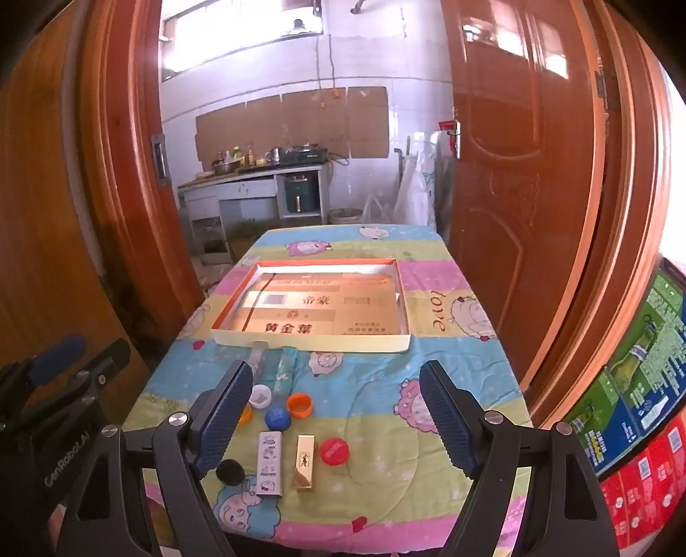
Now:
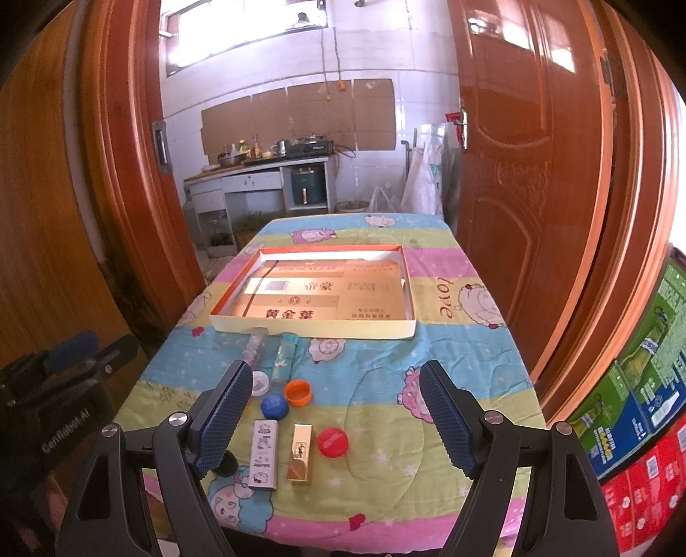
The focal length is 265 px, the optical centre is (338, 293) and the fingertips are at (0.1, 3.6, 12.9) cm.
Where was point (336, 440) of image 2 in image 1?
[338, 449]
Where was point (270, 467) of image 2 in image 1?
[276, 475]
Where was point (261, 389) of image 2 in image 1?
[264, 402]
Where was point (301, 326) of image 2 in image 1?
[300, 340]
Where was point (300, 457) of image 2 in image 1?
[304, 466]
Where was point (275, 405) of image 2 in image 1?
[279, 417]
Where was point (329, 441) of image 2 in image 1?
[331, 451]
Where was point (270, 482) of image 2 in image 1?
[277, 489]
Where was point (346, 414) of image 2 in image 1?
[346, 424]
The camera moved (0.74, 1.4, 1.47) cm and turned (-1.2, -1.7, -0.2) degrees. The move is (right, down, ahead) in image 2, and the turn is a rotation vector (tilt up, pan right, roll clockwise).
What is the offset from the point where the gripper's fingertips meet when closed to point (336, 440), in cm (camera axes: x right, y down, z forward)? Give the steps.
Match in image 1: (338, 449)
Lens distortion: too large to triangulate
Depth ≈ 22.2 cm
Right of the camera ≈ -0.1 cm
Down from the camera ≈ 13.8 cm
Offset = (right, down, depth) − fingertips = (-0.1, 13.8, 22.2) − (0.1, 3.6, 12.9) = (-0.2, 10.2, 9.3) cm
Between the fingers? no
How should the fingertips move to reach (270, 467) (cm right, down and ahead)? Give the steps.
Match in image 1: (276, 475)
Lens distortion: significant, but it mostly cancels in the depth
Corrected for the turn = (276, 475) rotated by (1.2, 1.7, 0.2) degrees = (284, 466)
Disparity in x = 284 − 270 = 14 px
Pixels from centre = 284 − 338 = -54 px
Depth = (focal length × move right − pixels from centre × move ahead) / disparity = (265 × 0.74 − (-54) × 1.47) / 14 = (196.1 − (-79.38)) / 14 = 275.48 / 14 = 19.7 cm
Right of the camera ≈ -6.1 cm
Down from the camera ≈ 15.8 cm
Offset = (right, down, depth) − fingertips = (-6.1, 15.8, 19.7) − (0.1, 3.6, 12.9) = (-6.2, 12.2, 6.8) cm
Between the fingers? no
